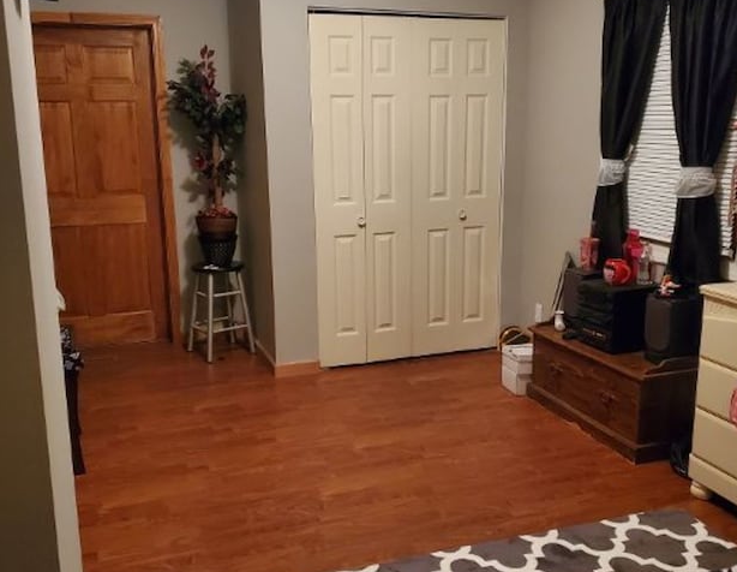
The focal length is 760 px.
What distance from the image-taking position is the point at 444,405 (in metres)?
3.87

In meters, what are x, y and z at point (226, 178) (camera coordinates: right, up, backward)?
(-0.90, 0.68, -4.77)

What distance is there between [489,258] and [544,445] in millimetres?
1530

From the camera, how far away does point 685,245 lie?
328 cm

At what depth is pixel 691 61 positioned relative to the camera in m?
3.18

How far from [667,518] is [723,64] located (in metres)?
1.79

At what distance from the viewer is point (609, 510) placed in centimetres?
284

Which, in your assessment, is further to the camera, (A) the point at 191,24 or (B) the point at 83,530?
(A) the point at 191,24

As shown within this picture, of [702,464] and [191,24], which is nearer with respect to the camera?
[702,464]

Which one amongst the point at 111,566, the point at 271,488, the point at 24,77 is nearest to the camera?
the point at 24,77

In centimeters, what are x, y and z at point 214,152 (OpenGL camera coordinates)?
(-96, 83, -469)

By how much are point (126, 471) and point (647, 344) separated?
229cm

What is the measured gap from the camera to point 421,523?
2.76 meters

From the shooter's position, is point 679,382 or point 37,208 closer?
point 37,208

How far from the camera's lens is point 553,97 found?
4.25 metres

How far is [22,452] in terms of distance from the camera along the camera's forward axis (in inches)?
38.0

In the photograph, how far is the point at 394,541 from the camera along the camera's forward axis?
2645 millimetres

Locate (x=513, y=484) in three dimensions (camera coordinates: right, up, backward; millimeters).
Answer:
(580, -797, -3033)

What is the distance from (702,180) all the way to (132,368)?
128 inches

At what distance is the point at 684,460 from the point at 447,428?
1.04m

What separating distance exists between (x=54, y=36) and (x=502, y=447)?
11.4 ft

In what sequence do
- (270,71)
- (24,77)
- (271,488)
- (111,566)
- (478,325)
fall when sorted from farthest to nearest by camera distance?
(478,325)
(270,71)
(271,488)
(111,566)
(24,77)

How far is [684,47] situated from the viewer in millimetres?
3220
